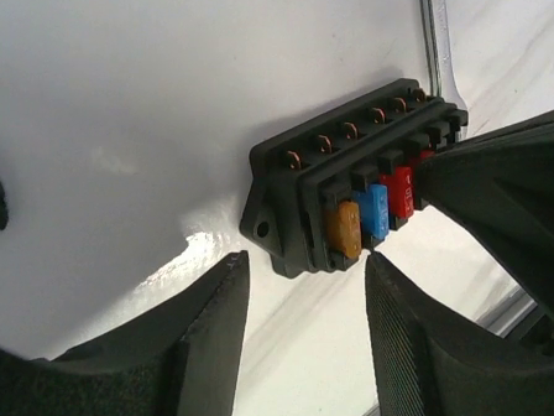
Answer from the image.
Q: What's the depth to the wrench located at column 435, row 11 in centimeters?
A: around 21.6 centimeters
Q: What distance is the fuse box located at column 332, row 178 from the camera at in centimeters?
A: around 15.8 centimeters
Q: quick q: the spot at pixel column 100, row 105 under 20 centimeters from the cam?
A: yes
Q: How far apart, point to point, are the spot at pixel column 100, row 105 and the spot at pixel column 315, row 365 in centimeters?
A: around 14.9 centimeters
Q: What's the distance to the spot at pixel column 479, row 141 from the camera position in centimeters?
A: around 15.8 centimeters
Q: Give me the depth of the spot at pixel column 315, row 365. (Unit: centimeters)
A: around 22.1 centimeters
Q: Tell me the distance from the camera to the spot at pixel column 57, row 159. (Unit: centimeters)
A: around 12.5 centimeters
